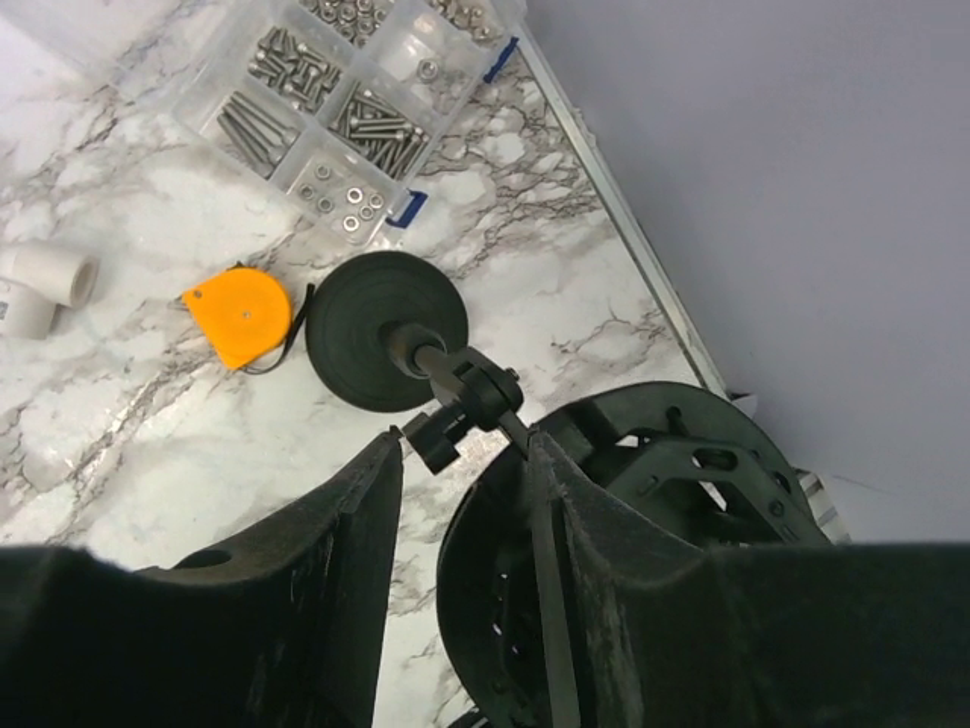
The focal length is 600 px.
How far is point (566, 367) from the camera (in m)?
0.449
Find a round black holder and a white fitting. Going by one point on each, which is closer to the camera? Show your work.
Round black holder: at (385, 288), depth ≈ 39.7 cm
White fitting: at (25, 310), depth ≈ 33.3 cm
Depths: 33.3 < 39.7
Closer to the camera: white fitting
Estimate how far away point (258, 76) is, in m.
0.381
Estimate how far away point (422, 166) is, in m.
0.413
